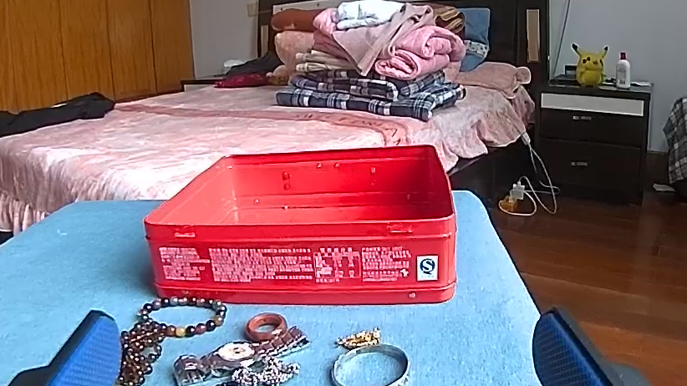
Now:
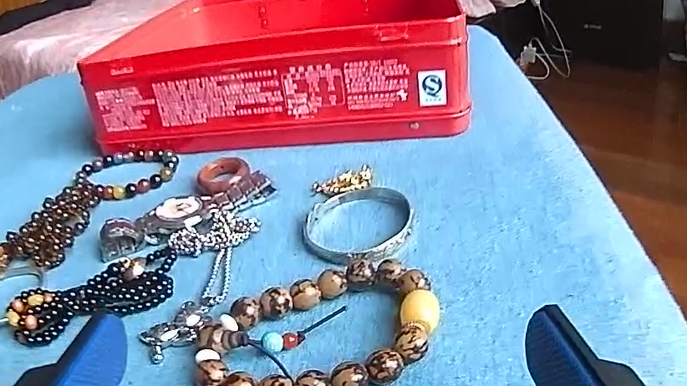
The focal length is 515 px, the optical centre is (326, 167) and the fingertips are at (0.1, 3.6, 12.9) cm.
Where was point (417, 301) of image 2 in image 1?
out of view
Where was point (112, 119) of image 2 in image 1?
[171, 270]
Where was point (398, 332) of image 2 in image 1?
out of view
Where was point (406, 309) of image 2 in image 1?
out of view
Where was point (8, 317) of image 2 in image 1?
out of view
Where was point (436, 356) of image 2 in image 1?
out of view
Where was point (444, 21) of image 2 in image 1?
[439, 219]
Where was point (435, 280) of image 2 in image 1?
out of view
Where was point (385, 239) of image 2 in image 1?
[390, 382]
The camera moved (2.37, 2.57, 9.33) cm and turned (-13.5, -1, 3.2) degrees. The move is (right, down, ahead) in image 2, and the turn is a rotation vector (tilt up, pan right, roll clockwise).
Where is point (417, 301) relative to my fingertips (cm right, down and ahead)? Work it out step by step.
In image 1: out of view, so can't triangulate
Depth by eye ≈ 16.3 cm
Right of the camera ≈ 3.0 cm
Down from the camera ≈ 4.4 cm
From the fingertips = (right, down, depth) − fingertips = (3.0, 4.4, 16.3) − (0.1, 3.6, 12.9) = (2.9, 0.8, 3.4) cm
Between the fingers? no
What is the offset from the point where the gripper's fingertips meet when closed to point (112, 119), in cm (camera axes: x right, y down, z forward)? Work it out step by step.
In image 1: (171, 270)
Lens distortion: too large to triangulate
Depth by eye ≈ 31.2 cm
Right of the camera ≈ -13.8 cm
Down from the camera ≈ -3.1 cm
From the fingertips = (right, down, depth) − fingertips = (-13.8, -3.1, 31.2) − (0.1, 3.6, 12.9) = (-13.9, -6.7, 18.3) cm
Between the fingers? no
